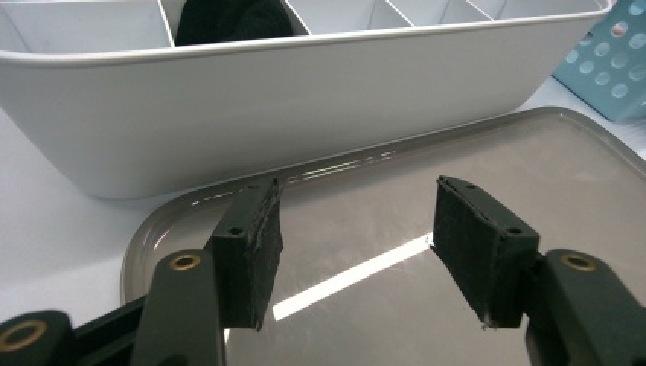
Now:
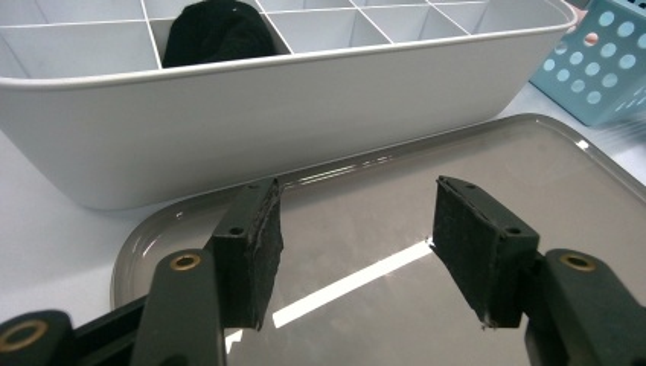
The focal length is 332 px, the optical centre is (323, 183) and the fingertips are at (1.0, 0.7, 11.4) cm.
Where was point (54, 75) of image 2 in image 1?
[57, 51]
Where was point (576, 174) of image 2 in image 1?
[598, 170]
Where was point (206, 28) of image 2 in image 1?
[222, 7]
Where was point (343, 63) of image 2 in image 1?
[359, 47]
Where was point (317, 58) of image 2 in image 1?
[333, 41]
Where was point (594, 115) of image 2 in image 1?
[619, 109]
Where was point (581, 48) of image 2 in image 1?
[608, 38]
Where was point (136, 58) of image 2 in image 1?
[146, 36]
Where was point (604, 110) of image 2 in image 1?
[629, 104]
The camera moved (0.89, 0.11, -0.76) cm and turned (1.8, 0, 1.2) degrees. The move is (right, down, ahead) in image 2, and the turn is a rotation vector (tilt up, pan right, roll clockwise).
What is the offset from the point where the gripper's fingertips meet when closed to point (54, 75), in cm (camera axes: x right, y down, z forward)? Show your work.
Match in image 1: (57, 51)
Lens distortion: small
Corrected for the turn = (57, 51) rotated by (-1.8, 0, -1.2) degrees = (58, 68)
Disparity in y = 68 - 75 = -7 px, too small to triangulate
Depth ≈ 16.3 cm
Right of the camera ≈ -13.4 cm
Down from the camera ≈ -5.4 cm
Offset = (right, down, depth) - fingertips = (-13.4, -5.4, 16.3) - (1.0, 0.7, 11.4) = (-14.4, -6.1, 4.9) cm
Would the fingertips close on that exact spot? no
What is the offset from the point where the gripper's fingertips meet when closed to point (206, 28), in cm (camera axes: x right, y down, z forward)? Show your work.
Match in image 1: (222, 7)
Lens distortion: small
Corrected for the turn = (222, 7) rotated by (-1.8, 0, -1.2) degrees = (220, 22)
Disparity in x = 220 - 206 = 14 px
Pixels from centre = 220 - 323 = -103 px
Depth = (focal length * move right - pixels from centre * move ahead) / disparity = (332 * 0.89 - (-103) * (-0.76)) / 14 = (295.48 - 78.28) / 14 = 217.2 / 14 = 15.5 cm
Right of the camera = (x - centre x) * depth / focal length = (206 - 323) * 15.5 / 332 = -5.5 cm
Down from the camera = (y - centre y) * depth / focal length = (28 - 183) * 15.5 / 332 = -7.2 cm
Offset = (right, down, depth) - fingertips = (-5.5, -7.2, 15.5) - (1.0, 0.7, 11.4) = (-6.5, -7.9, 4.1) cm
Would the fingertips close on that exact spot? no
